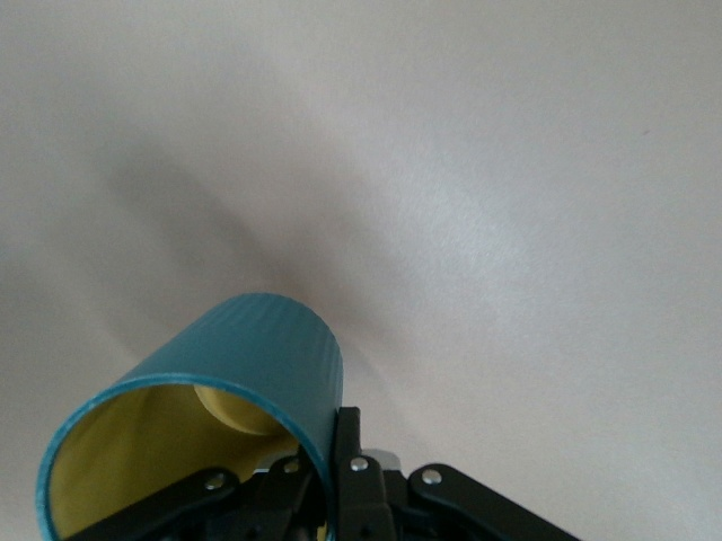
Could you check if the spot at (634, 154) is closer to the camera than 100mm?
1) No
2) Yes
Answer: 1
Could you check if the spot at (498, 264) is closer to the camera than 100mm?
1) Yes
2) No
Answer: 2
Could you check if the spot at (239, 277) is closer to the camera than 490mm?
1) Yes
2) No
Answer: 1
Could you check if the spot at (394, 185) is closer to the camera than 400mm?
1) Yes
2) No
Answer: 1
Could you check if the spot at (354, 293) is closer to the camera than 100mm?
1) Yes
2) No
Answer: 2
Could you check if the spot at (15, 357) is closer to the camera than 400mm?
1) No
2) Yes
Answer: 2
